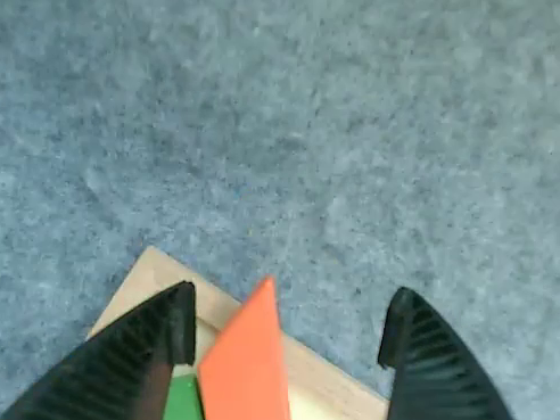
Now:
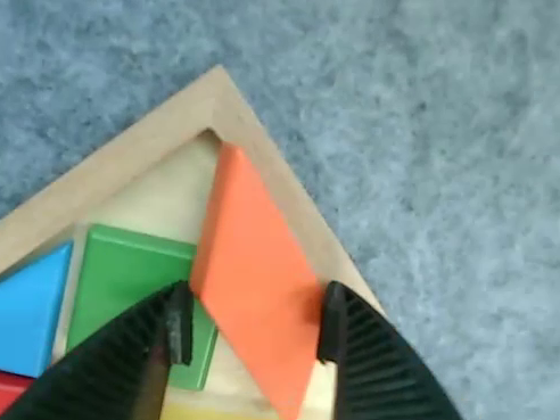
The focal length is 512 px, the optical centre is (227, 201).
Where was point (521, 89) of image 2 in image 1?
[425, 266]
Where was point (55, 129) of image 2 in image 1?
hidden
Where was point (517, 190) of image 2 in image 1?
hidden
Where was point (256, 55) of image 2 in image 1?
[232, 276]
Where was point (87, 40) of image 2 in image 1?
[114, 287]
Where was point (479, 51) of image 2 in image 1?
[387, 247]
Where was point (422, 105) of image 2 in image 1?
[357, 290]
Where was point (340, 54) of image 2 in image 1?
[290, 265]
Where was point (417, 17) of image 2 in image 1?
[337, 232]
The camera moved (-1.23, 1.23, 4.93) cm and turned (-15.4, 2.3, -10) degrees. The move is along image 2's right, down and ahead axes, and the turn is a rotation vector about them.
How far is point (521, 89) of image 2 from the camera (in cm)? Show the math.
In image 1: (425, 266)
Lens distortion: small
Without the rotation = (425, 266) rotated by (15.4, -2.3, 10) degrees = (399, 159)
Shift in x = 399 - 521 = -122 px
Pixels from centre = 399 - 227 = 172 px
Depth = (focal length * move right - pixels from centre * move ahead) / shift = (512 * (-1.23) - 172 * 4.93) / (-122) = (-629.76 - 847.96) / (-122) = -1477.72 / (-122) = 12.1 cm
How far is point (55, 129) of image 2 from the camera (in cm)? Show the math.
In image 1: hidden, so can't triangulate
Depth ≈ 12.1 cm
